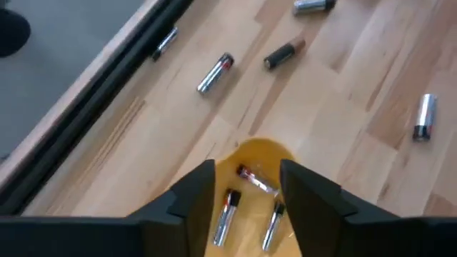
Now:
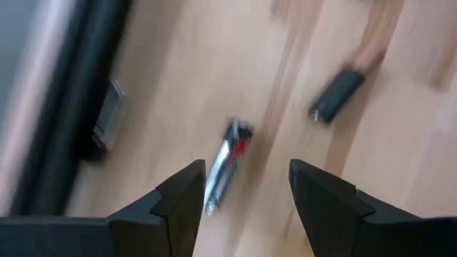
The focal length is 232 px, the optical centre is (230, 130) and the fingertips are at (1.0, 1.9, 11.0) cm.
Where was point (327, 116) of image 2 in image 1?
[272, 63]
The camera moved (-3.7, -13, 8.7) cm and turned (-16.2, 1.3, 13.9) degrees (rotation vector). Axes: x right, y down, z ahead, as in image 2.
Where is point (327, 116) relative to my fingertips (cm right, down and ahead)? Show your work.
Match in image 1: (272, 63)
Lens distortion: small
Without the rotation = (272, 63) rotated by (16.2, -1.3, -13.9) degrees = (244, -25)
Disparity in y = -25 − 116 = -141 px
Pixels from centre = -25 − 130 = -155 px
Depth = (focal length × move down − pixels from centre × move ahead) / disparity = (232 × (-13) − (-155) × 8.7) / (-141) = (-3016 − (-1348.5)) / (-141) = -1667.5 / (-141) = 11.8 cm
Right of the camera = (x − centre x) × depth / focal length = (327 − 230) × 11.8 / 232 = 4.9 cm
Down from the camera = (y − centre y) × depth / focal length = (116 − 130) × 11.8 / 232 = -0.7 cm
Offset = (right, down, depth) − fingertips = (4.9, -0.7, 11.8) − (1.0, 1.9, 11.0) = (3.9, -2.6, 0.8) cm
If I closed now, would that point be between the fingertips? no
